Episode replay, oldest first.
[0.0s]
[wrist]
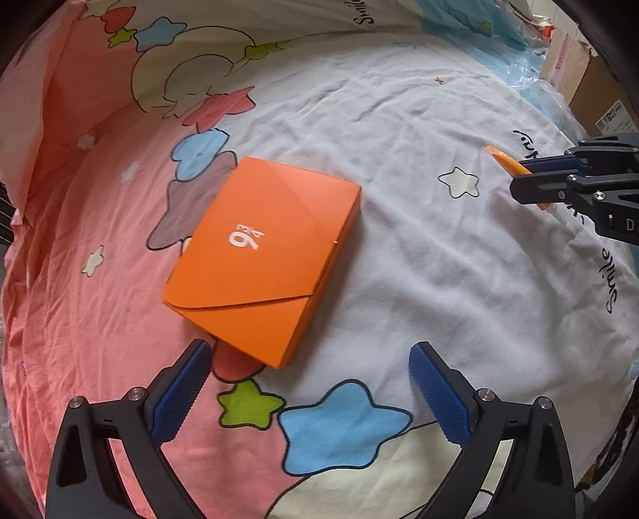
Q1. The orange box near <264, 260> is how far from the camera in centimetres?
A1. Around 11.6 cm

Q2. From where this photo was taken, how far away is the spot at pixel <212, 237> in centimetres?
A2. Around 12.3 cm

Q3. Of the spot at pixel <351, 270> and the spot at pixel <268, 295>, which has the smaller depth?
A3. The spot at pixel <268, 295>

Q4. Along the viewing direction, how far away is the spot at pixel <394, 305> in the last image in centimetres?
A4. Around 12.1 cm

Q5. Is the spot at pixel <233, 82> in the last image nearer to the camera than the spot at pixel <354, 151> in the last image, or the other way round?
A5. The spot at pixel <354, 151> in the last image

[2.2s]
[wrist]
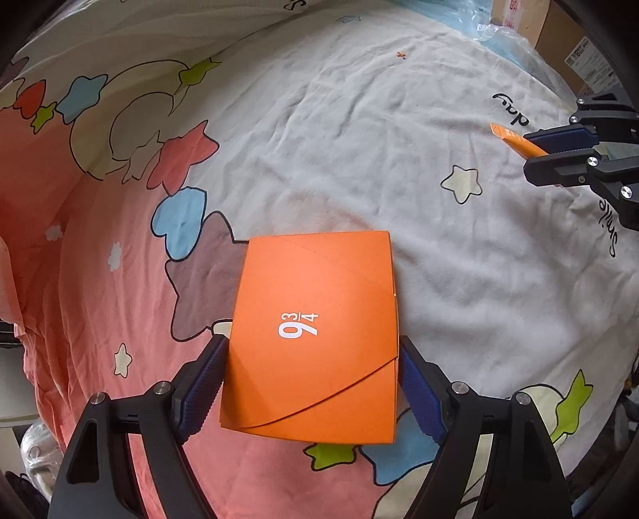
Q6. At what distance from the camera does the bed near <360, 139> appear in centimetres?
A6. Around 15.4 cm

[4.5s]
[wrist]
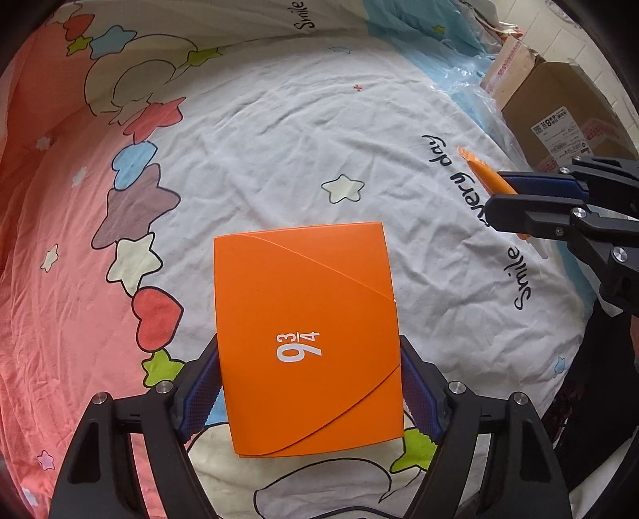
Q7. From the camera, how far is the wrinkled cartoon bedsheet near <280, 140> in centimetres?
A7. Around 19.7 cm

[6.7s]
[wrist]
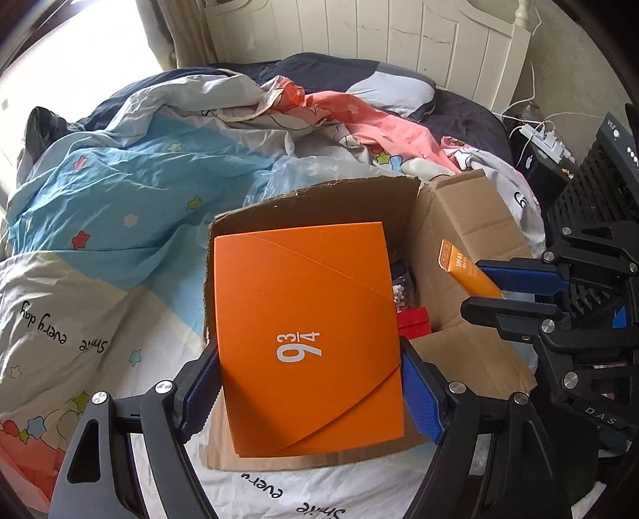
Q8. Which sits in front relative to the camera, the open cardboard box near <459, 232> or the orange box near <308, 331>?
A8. The orange box

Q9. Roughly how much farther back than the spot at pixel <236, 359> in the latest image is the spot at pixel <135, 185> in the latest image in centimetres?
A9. Around 21.7 cm

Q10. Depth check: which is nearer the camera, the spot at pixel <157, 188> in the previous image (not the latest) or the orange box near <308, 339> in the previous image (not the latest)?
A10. The orange box near <308, 339> in the previous image (not the latest)

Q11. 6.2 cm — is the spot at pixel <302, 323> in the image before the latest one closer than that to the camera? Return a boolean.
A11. False

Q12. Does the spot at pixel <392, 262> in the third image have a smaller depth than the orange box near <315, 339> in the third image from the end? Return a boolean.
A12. False

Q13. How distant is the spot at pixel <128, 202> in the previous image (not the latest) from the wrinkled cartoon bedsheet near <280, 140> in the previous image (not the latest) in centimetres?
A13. Around 15.1 cm

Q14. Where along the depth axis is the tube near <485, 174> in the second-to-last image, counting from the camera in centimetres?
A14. Around 8.4 cm

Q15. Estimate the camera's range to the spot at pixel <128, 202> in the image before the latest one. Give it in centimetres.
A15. Around 17.3 cm

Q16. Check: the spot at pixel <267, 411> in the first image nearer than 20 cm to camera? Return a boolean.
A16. True

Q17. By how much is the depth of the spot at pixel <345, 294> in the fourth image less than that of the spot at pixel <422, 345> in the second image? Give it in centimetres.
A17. 2.8 cm

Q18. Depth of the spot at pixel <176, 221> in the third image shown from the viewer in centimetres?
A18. Around 17.2 cm

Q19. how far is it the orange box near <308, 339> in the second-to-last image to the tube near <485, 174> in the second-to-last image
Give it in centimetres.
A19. Around 10.8 cm

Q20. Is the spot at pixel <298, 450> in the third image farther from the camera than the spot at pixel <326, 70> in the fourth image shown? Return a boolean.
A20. False

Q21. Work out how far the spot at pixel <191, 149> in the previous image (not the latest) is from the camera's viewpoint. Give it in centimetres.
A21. Around 19.0 cm

